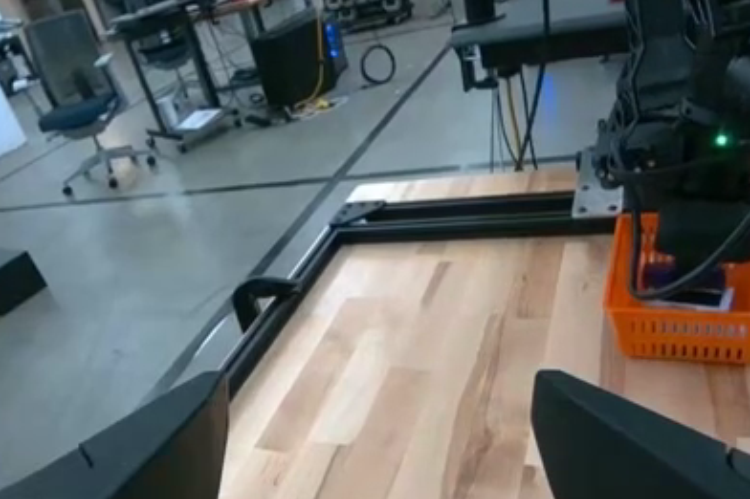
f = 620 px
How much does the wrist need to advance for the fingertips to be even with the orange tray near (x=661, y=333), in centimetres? 33.0
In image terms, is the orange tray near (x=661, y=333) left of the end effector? No
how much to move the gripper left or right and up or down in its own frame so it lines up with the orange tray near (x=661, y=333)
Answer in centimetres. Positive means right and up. [23.9, -13.7]
